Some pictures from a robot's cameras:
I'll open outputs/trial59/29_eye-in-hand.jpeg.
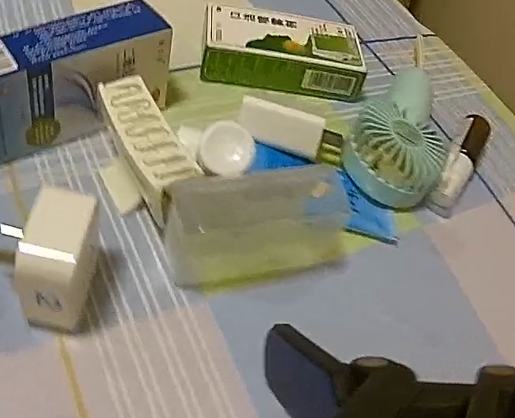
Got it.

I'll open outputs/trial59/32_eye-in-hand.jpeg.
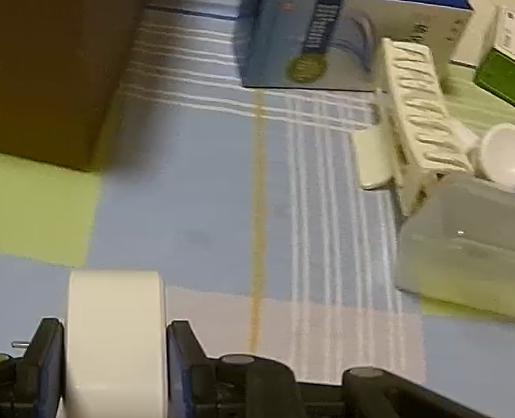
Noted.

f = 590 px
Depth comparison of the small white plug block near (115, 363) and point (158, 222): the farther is point (158, 222).
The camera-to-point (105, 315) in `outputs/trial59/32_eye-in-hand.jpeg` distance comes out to 13.8 centimetres.
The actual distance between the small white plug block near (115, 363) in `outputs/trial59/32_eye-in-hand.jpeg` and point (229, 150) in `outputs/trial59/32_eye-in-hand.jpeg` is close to 16.5 centimetres.
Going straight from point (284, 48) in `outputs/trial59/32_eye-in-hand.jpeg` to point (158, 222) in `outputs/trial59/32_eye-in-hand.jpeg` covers 11.2 centimetres.
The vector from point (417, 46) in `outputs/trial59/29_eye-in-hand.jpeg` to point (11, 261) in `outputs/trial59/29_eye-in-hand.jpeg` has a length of 38.8 centimetres.
